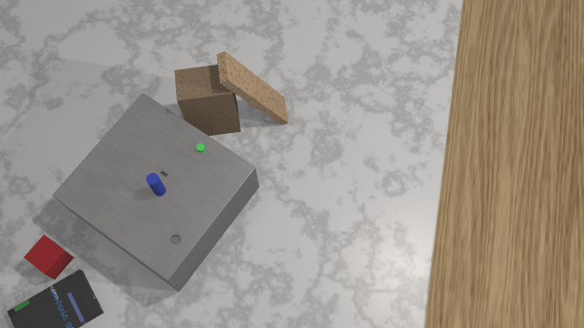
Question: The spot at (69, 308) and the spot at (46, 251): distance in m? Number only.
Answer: 0.08

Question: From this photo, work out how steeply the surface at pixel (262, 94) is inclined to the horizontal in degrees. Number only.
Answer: 64

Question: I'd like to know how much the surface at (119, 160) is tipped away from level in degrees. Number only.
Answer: 0

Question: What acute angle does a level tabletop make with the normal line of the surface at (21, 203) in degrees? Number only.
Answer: 90

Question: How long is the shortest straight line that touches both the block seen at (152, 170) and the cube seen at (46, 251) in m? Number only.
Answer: 0.04

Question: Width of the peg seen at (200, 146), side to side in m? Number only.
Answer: 0.01

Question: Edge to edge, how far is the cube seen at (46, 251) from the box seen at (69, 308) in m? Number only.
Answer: 0.01

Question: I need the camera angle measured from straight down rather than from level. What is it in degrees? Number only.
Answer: 21

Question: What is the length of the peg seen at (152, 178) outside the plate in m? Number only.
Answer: 0.04

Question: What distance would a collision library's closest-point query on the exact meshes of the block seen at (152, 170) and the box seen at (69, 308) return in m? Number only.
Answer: 0.05

